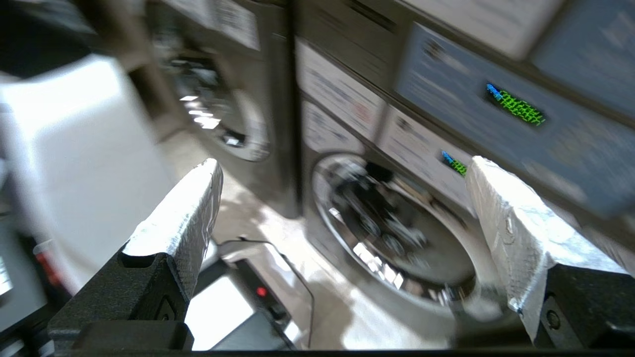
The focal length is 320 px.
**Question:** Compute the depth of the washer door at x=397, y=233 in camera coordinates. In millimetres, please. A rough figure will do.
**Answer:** 781 mm.

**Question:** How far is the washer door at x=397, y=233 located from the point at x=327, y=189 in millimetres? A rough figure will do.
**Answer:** 217 mm.

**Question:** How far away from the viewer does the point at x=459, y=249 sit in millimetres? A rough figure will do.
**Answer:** 644 mm.

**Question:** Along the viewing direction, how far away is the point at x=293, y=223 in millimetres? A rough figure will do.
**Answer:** 1422 mm.

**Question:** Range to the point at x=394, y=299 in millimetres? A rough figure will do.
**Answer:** 1092 mm.

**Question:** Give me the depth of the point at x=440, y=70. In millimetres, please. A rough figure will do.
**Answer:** 380 mm.

